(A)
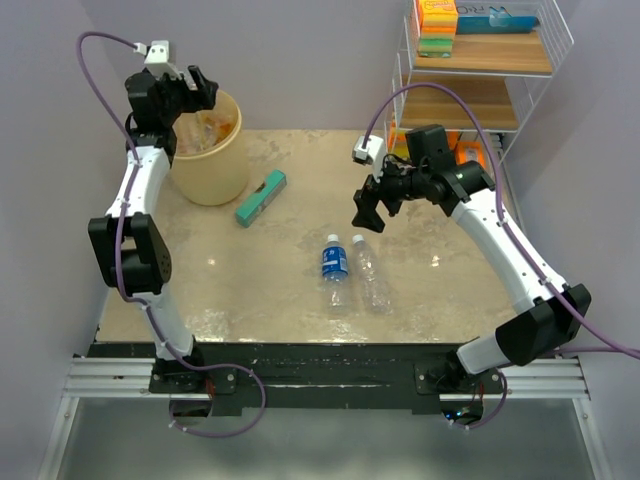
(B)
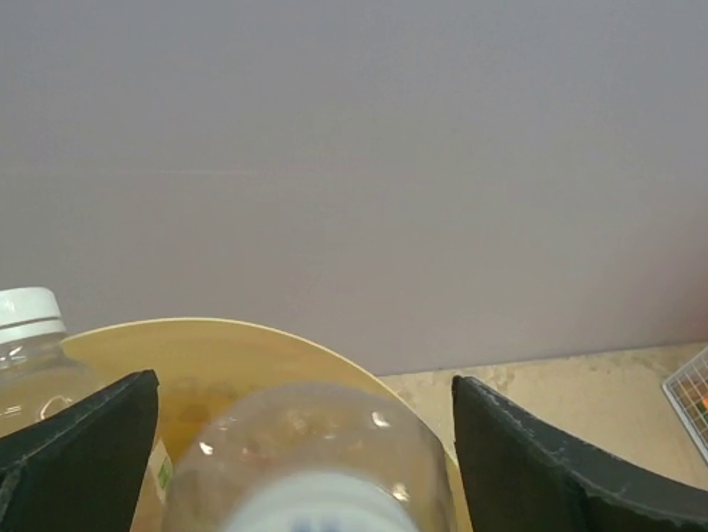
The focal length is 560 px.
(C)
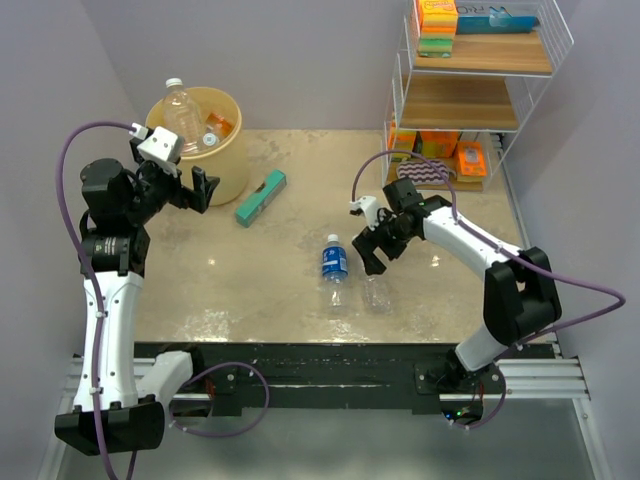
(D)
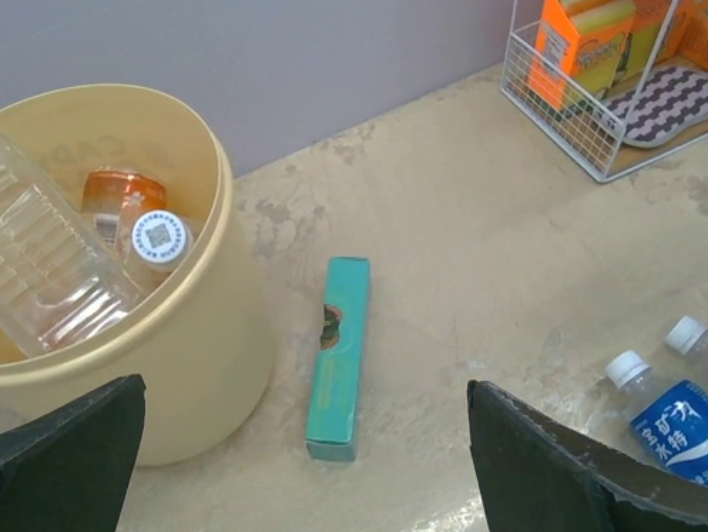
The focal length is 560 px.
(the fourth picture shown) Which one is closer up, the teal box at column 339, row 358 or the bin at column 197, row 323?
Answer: the bin
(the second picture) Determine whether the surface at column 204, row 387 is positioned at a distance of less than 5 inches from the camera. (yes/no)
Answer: no
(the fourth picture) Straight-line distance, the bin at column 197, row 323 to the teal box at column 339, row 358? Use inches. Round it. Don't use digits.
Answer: seven inches
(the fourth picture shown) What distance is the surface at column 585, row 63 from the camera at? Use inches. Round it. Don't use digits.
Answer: twenty-five inches
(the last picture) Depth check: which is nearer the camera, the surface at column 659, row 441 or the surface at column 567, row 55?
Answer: the surface at column 659, row 441
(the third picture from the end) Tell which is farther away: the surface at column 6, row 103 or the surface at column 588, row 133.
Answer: the surface at column 588, row 133
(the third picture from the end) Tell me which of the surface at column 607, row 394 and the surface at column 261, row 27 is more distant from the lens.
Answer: the surface at column 607, row 394
